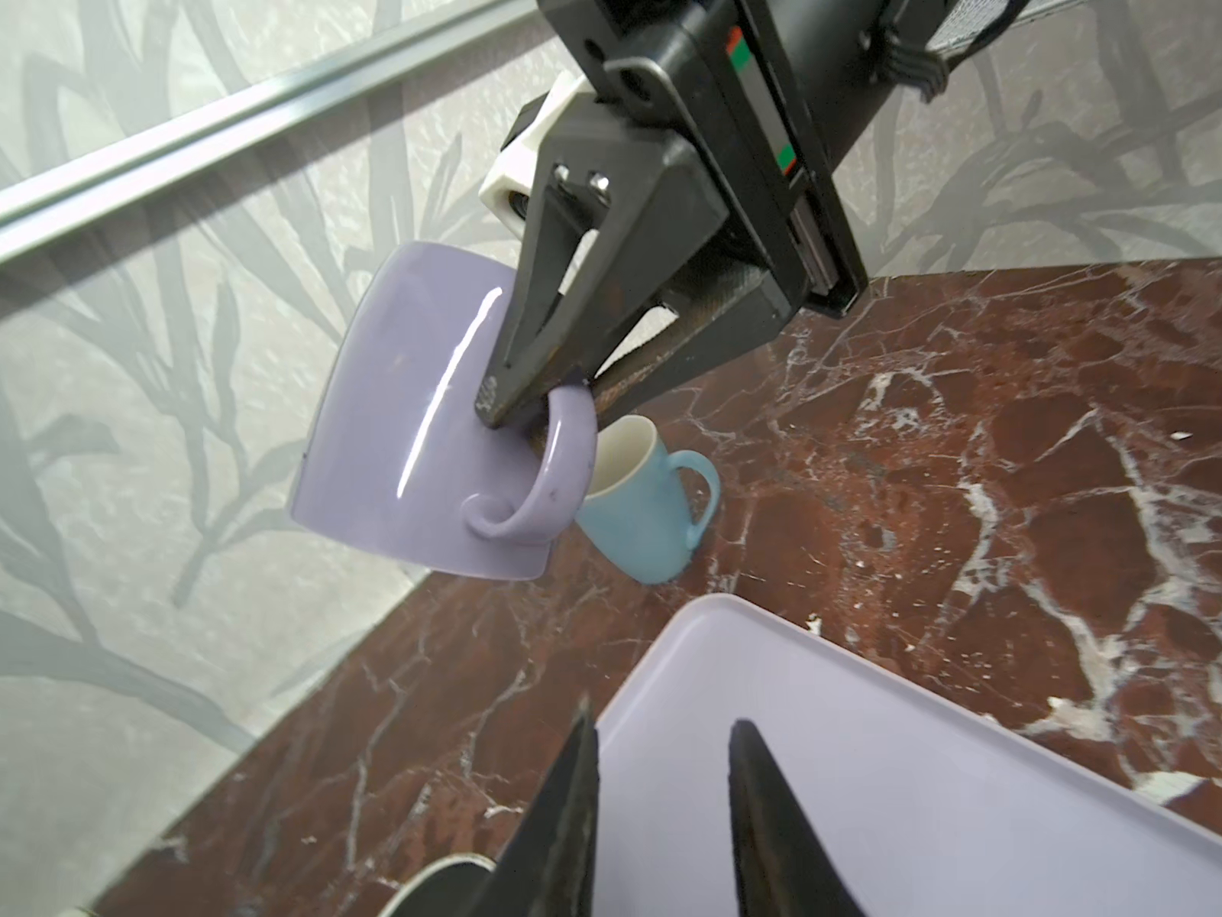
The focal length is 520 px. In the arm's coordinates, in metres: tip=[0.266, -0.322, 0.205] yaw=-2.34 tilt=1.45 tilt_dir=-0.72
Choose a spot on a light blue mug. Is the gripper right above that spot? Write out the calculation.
Light blue mug: pixel (636, 508)
Spot straight below the gripper: below the picture
Offset right in the picture ≈ -0.069 m
Offset up in the picture ≈ 0.218 m
Picture right, in the arm's axes = (cos(yaw), sin(yaw)) = (cos(-2.34), sin(-2.34)) = (-0.696, -0.718)
Picture up, in the arm's axes = (-sin(yaw), cos(yaw)) = (0.718, -0.696)
Move = offset right * picture right + offset up * picture up = -0.069 * (-0.696, -0.718) + 0.218 * (0.718, -0.696) = (0.205, -0.102) m
Goal = tip + move = (0.266, -0.322) + (0.205, -0.102) = (0.471, -0.424) m
Distance to move = sqrt(0.205^2 + (-0.102)^2) = 0.229 m
Lined up (within 0.02 m)? 0.229 >= 0.02, so no
